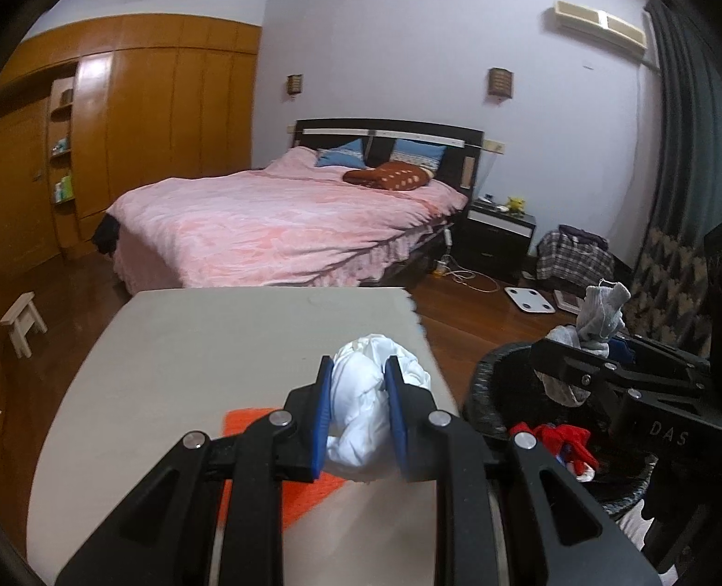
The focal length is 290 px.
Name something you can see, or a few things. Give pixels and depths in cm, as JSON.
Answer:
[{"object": "crumpled white wad", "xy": [362, 410], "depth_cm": 10.1}, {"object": "tabletop", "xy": [181, 363], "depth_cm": 33.9}, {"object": "orange cloth", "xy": [307, 493], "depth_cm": 21.0}]

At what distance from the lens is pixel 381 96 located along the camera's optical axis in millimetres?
2137

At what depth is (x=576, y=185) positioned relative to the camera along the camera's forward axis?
1.572 metres

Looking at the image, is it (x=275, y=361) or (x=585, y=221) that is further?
(x=585, y=221)

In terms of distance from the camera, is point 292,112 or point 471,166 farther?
point 292,112

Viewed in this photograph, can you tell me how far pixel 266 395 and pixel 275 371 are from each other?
4.2 centimetres

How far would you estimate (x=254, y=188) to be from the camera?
1420 millimetres

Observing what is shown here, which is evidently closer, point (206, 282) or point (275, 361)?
point (275, 361)

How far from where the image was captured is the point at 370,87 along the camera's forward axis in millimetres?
2145

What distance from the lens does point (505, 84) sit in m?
1.505

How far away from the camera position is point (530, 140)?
1.651m

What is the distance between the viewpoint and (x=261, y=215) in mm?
871

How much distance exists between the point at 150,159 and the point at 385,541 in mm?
3361

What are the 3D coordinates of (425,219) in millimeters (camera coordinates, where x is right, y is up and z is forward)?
(330, 379, 1403)

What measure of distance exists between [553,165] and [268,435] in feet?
7.775

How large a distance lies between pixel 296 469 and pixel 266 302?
0.458 meters

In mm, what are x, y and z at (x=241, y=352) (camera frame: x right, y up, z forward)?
(-172, -84, 378)

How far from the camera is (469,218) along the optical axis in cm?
182.8
